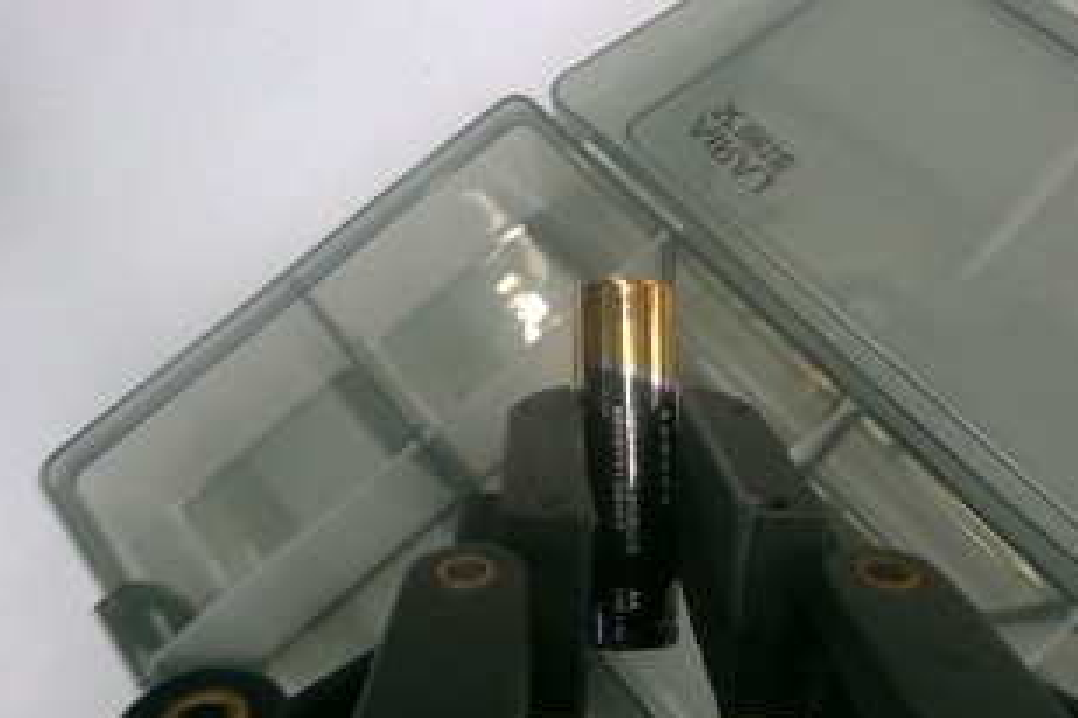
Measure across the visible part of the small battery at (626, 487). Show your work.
Physical span: about 4.6 cm
Edge pixels: (623, 281), (629, 646)
Apparent span = sqrt((629 - 623)^2 + (646 - 281)^2) = 365 px
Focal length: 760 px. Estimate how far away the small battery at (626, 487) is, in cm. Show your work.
Distance from the camera = focal length * physical span / apparent span = 760 * 4.6 / 365 = 9.6 cm
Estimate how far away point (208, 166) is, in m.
0.222
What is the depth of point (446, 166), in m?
0.169
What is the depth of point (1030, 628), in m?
0.156
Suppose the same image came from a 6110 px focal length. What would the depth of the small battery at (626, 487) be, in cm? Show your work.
Distance from the camera = focal length * physical span / apparent span = 6110 * 4.6 / 365 = 77.0 cm
